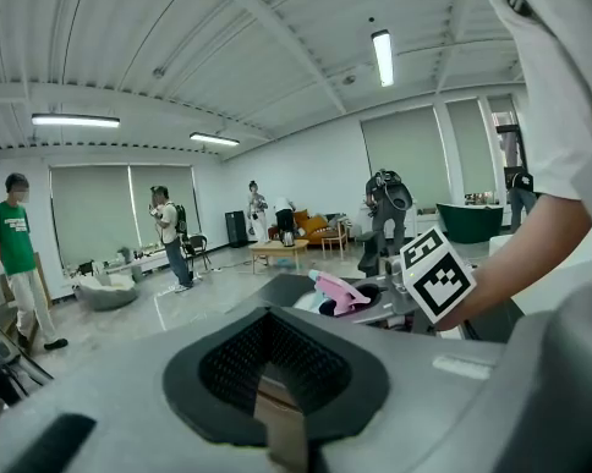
In this picture, how far from the camera is the surface at 229,60? In m, please. Use a full sentence.

From the viewpoint of this photo, the surface at 229,60 is 1.58 m away.

What's the depth to the bottle at 340,290? In m, please. Use a full sentence.

The depth of the bottle at 340,290 is 0.27 m.

Give me the direct distance from the bottle at 340,290 to the surface at 114,84. In m, please. Use a full sentence.

The surface at 114,84 lies at a distance from the bottle at 340,290 of about 3.05 m.

What's the as-the-crow-flies distance from the surface at 355,120 to the surface at 229,60? In m, please. Use a full sentence.

The direct distance between the surface at 355,120 and the surface at 229,60 works out to 2.93 m.

